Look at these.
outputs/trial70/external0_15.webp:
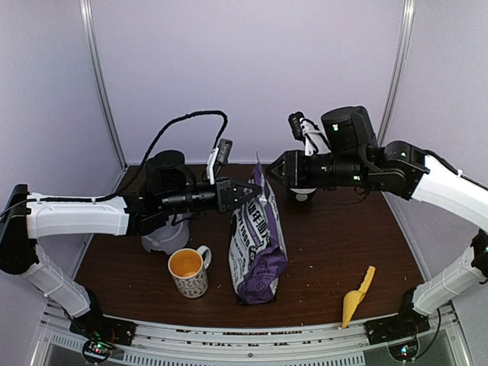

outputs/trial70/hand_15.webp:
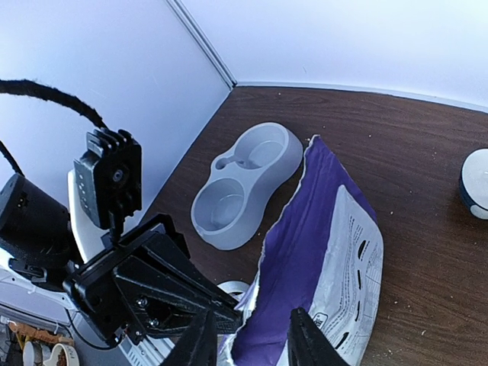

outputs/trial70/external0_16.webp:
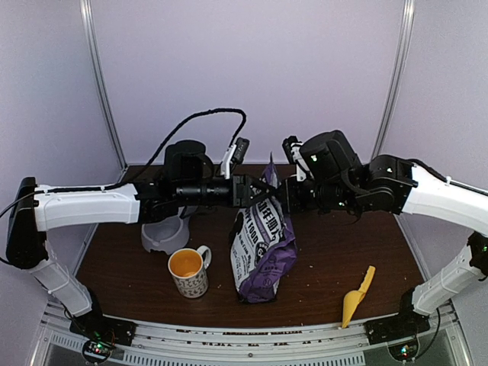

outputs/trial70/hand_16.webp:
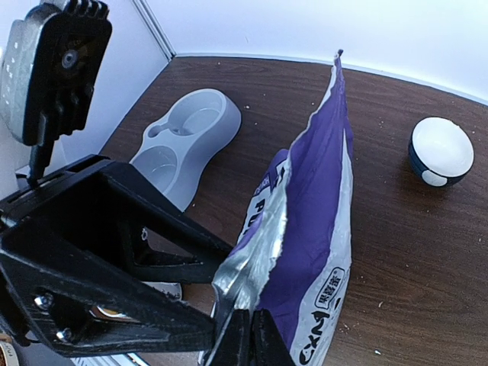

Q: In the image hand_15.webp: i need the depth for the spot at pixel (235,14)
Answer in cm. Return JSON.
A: {"estimate_cm": 60.1}
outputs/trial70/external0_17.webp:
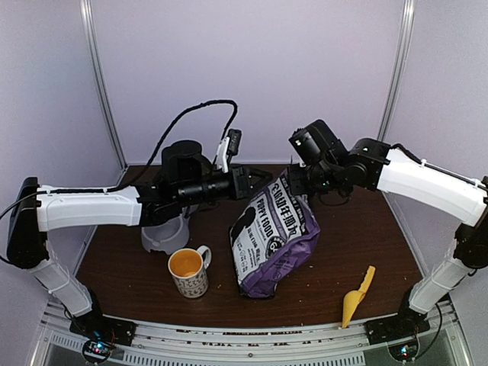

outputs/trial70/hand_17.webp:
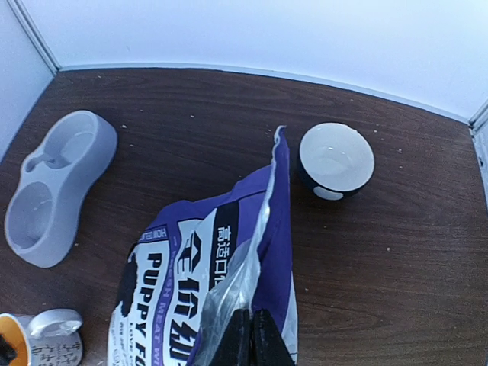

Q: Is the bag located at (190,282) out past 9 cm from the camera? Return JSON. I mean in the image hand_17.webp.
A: {"estimate": true}
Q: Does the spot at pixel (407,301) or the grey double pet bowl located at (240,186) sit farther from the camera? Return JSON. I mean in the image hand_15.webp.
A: {"estimate": "grey double pet bowl located at (240,186)"}
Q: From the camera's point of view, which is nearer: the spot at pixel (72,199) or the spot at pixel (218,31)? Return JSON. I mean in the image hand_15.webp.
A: {"estimate": "spot at pixel (72,199)"}
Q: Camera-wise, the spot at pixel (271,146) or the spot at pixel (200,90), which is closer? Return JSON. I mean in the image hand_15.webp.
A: {"estimate": "spot at pixel (271,146)"}
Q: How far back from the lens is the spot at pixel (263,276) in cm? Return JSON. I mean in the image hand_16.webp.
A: {"estimate_cm": 8.4}
